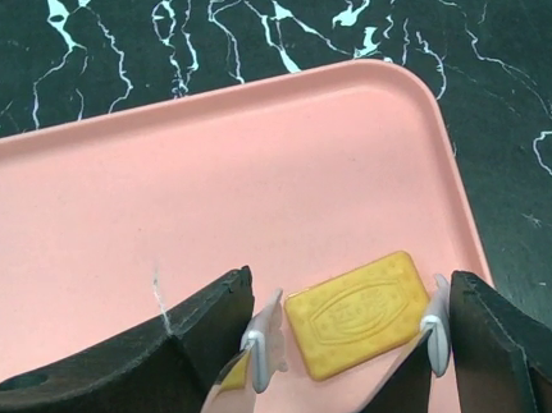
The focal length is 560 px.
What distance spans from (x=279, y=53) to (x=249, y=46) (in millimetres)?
16

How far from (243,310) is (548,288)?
0.146m

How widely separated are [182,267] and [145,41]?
0.122 metres

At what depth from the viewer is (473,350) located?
105 mm

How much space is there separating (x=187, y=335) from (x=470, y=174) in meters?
0.179

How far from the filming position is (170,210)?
0.851 feet

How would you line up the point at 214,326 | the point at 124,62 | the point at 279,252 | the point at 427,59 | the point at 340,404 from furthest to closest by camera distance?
1. the point at 124,62
2. the point at 427,59
3. the point at 279,252
4. the point at 340,404
5. the point at 214,326

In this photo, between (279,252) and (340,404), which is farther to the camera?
(279,252)

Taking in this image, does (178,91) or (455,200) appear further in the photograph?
(178,91)

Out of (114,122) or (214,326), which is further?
(114,122)

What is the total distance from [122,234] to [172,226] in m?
0.022

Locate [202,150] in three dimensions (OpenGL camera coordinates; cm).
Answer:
(-3.2, 2.6, -26.6)

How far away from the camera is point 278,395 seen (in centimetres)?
22.5

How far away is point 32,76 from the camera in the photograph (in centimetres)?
30.2

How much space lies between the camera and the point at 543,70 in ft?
0.827

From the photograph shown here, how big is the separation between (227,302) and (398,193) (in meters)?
0.135

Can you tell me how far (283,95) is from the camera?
10.48 inches

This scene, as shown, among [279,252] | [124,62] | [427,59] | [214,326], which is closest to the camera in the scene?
[214,326]

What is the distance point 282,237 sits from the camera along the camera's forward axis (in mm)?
246

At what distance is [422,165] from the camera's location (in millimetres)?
244

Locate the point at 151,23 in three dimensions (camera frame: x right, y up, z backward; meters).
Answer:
(-0.062, 0.093, -0.300)

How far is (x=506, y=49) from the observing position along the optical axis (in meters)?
0.259

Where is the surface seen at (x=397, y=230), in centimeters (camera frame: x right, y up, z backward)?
(5.3, -1.1, -23.7)
